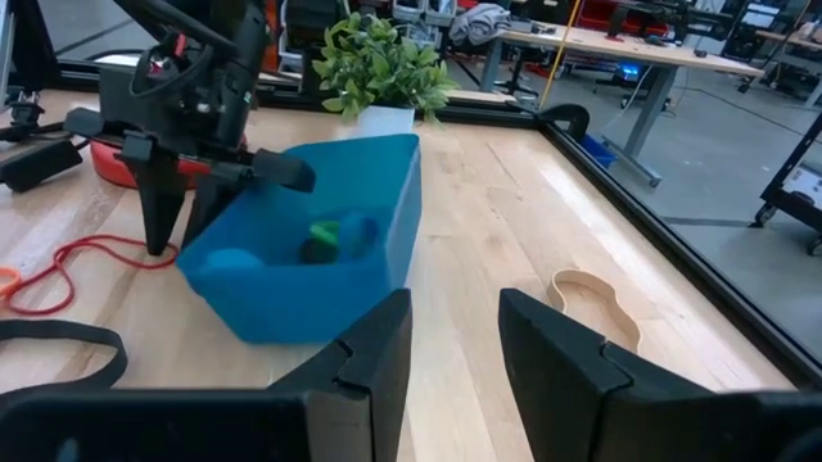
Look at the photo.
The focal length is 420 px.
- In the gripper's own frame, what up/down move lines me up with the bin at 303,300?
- Down: 69 mm
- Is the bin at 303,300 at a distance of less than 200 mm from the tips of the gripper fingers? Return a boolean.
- True
